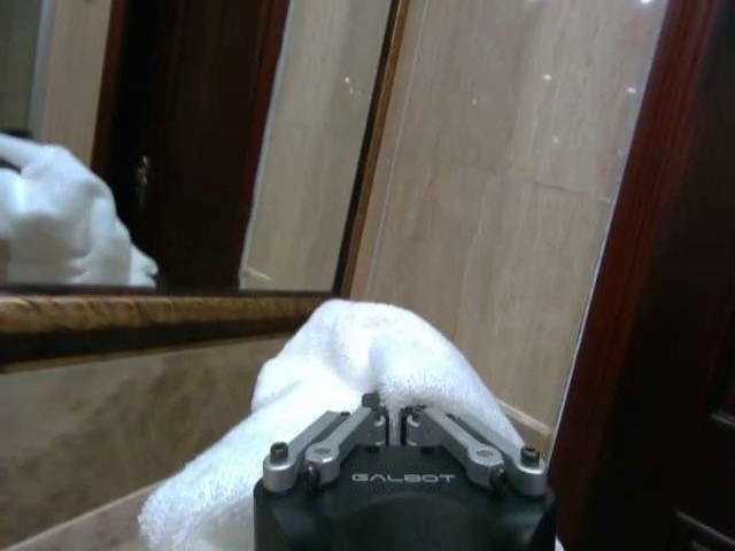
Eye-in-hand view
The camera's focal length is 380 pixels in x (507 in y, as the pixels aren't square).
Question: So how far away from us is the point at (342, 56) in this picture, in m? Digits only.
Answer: 0.789

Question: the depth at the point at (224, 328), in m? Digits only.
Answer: 0.437

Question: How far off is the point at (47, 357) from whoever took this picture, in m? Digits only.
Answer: 0.302

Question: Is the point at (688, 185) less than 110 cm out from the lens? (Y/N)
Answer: Y

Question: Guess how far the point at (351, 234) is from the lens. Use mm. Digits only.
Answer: 618

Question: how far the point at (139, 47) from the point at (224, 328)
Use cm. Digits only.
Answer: 109.1

